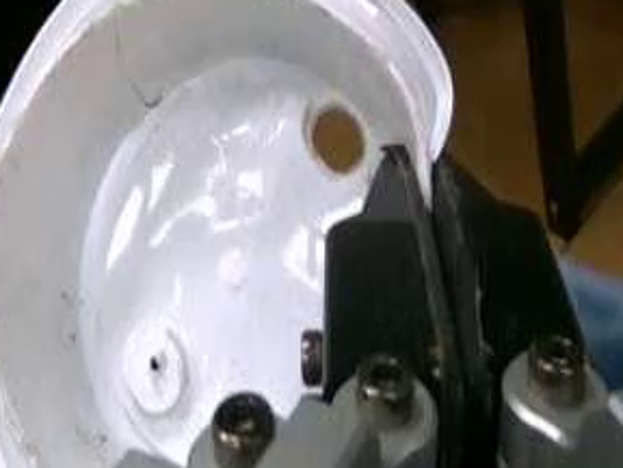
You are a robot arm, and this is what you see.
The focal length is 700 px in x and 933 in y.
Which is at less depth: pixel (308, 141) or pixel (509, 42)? pixel (308, 141)
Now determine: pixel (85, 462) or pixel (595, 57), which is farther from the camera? pixel (595, 57)
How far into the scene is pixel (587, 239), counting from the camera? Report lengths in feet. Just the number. 4.6
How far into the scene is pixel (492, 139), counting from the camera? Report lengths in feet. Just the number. 5.6
